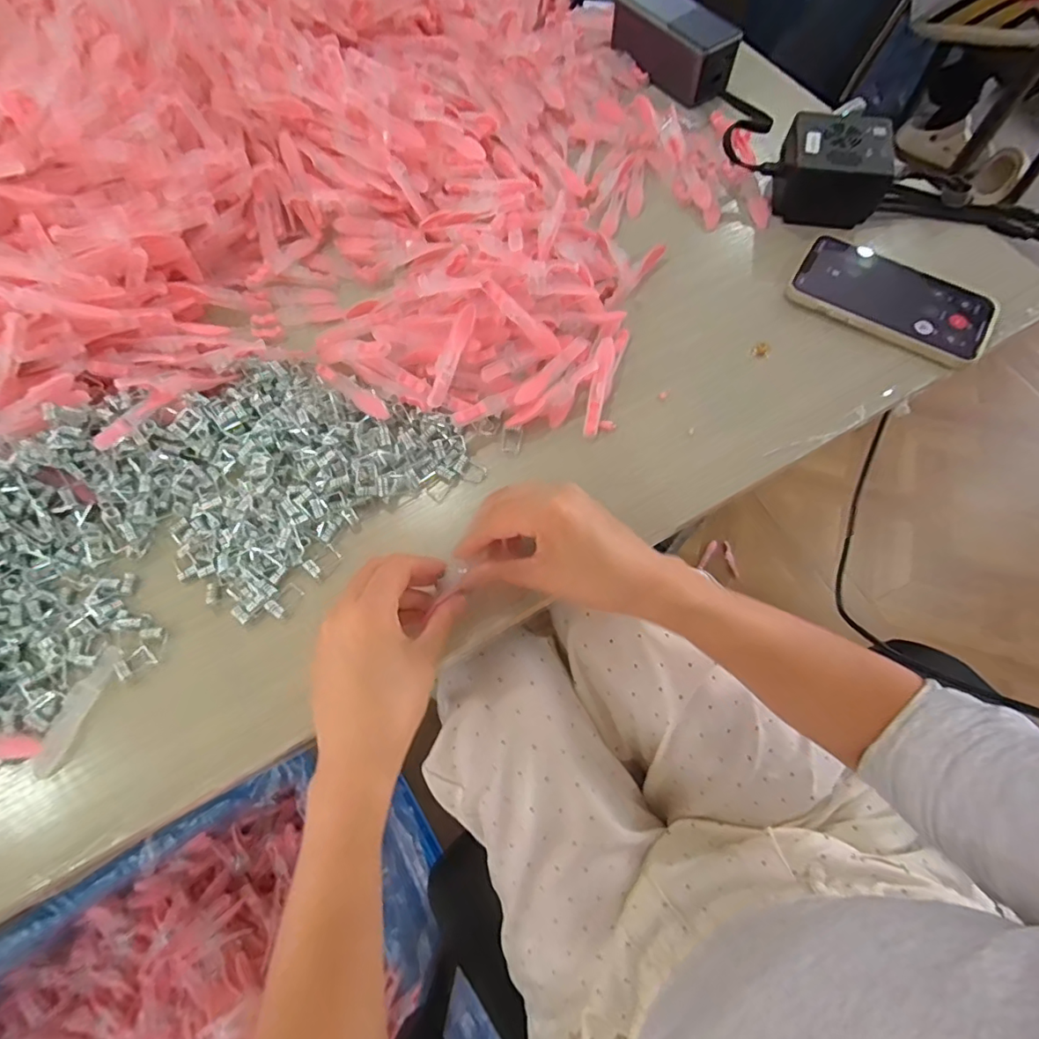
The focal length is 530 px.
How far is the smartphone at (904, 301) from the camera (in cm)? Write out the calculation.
Opposite edges: (799, 264), (987, 341)
Actual span across the line of sight ≈ 15.9 cm
Span in pixels = √((987 − 799)² + (341 − 264)²) = 203 px
Distance = focal length × actual span / span in pixels = 530 × 15.9 / 203 = 41.5 cm
